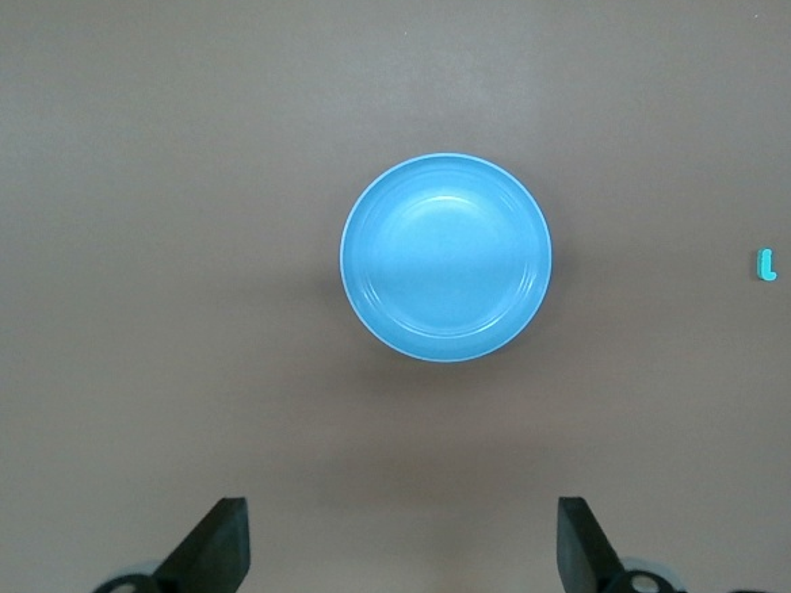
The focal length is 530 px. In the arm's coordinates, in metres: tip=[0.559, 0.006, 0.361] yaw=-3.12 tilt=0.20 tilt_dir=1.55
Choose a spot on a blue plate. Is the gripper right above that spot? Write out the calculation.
Blue plate: pixel (447, 244)
Spot straight below the gripper: (429, 268)
Gap right in the picture: about 0.017 m
Gap up in the picture: about 0.023 m
Picture right, in the arm's axes = (cos(yaw), sin(yaw)) = (cos(-3.12), sin(-3.12)) = (-1.000, -0.022)
Picture up, in the arm's axes = (-sin(yaw), cos(yaw)) = (0.022, -1.000)
Move = gap right * picture right + gap up * picture up = 0.017 * (-1.000, -0.022) + 0.023 * (0.022, -1.000) = (-0.016, -0.023) m
New position = tip + move = (0.559, 0.006) + (-0.016, -0.023) = (0.543, -0.017) m
Length of the move = sqrt((-0.016)^2 + (-0.023)^2) = 0.028 m
Lined up (within 0.02 m)? 0.028 >= 0.02, so no
